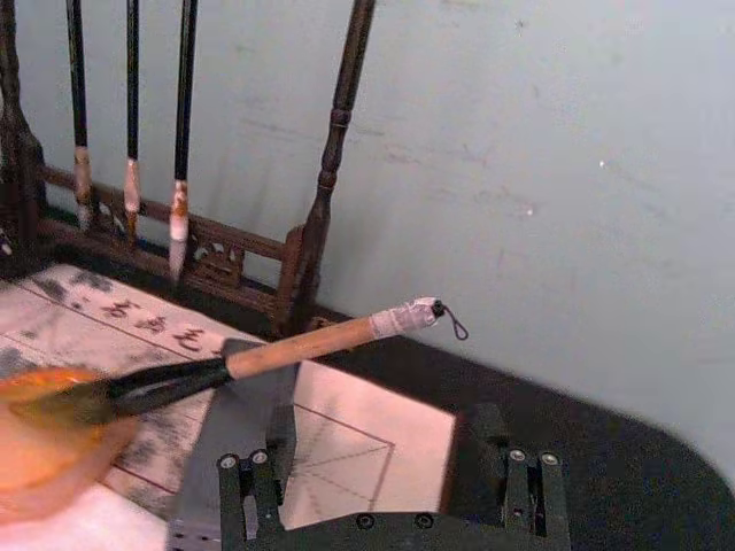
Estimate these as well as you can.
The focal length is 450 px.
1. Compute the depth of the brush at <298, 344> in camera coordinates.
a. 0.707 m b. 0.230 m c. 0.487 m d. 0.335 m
b.
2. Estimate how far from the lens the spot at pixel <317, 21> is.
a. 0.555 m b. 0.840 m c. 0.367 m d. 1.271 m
c.
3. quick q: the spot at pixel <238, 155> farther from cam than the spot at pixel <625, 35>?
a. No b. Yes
b.
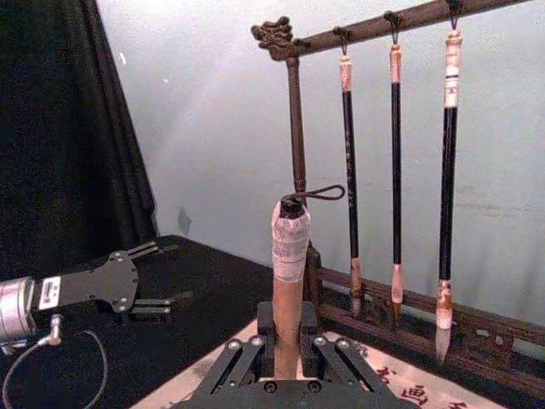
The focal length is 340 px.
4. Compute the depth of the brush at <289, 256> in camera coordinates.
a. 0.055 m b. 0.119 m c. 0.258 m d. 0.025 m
b.
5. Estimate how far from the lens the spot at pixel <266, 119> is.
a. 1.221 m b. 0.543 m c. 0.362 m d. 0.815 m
b.
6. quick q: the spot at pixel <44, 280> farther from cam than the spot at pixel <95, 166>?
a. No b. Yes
a.
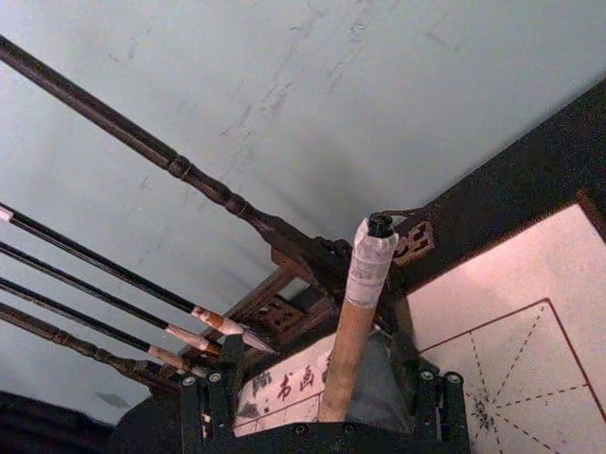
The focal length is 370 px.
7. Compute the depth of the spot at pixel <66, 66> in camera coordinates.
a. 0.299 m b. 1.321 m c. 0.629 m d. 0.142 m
a.
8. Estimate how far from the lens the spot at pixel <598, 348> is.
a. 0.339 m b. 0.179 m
b.
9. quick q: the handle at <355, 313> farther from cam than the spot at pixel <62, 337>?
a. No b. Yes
a.
